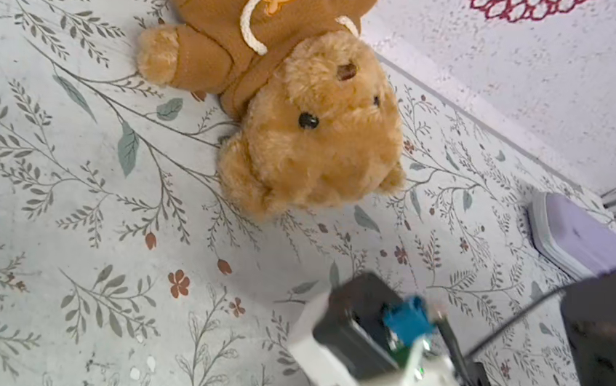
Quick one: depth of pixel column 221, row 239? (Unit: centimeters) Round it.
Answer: Around 34 centimeters
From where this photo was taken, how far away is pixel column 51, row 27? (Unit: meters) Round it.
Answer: Around 0.31 meters
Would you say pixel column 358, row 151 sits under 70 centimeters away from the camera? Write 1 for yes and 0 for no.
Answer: 1
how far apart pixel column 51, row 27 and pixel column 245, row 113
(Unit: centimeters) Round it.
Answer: Around 16 centimeters
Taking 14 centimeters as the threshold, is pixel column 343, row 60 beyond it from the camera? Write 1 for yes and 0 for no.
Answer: 1
